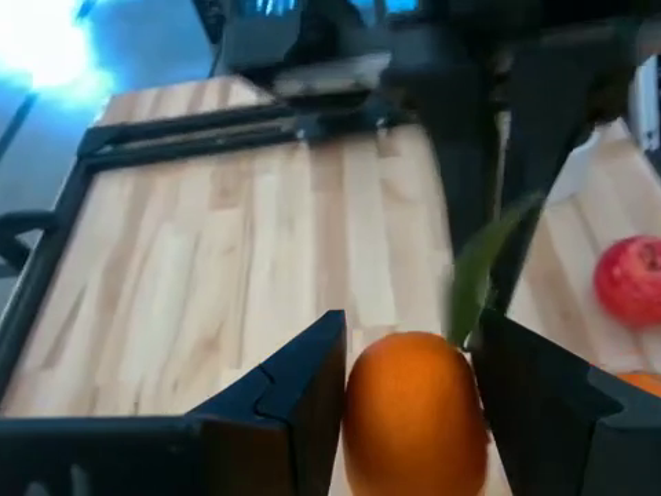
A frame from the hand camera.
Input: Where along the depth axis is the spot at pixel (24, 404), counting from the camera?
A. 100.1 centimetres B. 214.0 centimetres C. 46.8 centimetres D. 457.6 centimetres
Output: C. 46.8 centimetres
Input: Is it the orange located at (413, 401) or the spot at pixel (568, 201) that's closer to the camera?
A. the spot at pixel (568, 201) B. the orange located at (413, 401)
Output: B. the orange located at (413, 401)
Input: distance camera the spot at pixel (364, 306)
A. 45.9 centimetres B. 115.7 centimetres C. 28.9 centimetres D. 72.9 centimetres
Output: A. 45.9 centimetres
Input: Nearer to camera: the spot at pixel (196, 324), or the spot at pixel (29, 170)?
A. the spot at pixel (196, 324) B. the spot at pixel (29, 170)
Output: A. the spot at pixel (196, 324)
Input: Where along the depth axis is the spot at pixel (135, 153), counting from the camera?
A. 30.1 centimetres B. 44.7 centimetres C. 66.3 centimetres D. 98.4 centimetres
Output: C. 66.3 centimetres
